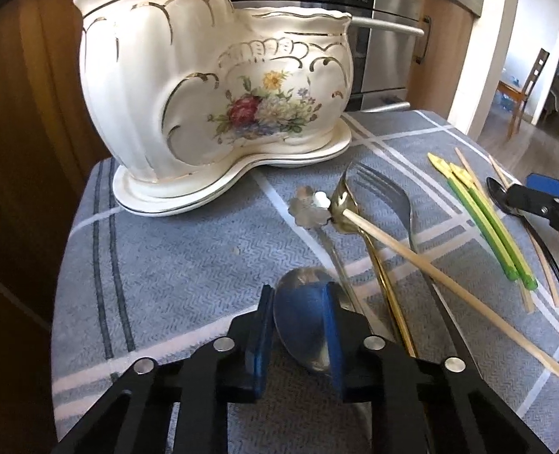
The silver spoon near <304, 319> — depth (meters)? About 0.111 m.
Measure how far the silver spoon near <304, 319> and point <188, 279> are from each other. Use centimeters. They're about 6.8 cm apart.
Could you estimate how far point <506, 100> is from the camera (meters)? That's 2.063 m.
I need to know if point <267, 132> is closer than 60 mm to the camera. No.
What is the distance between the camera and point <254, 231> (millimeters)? That's 162 mm.
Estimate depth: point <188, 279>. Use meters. Approximately 0.140 m.
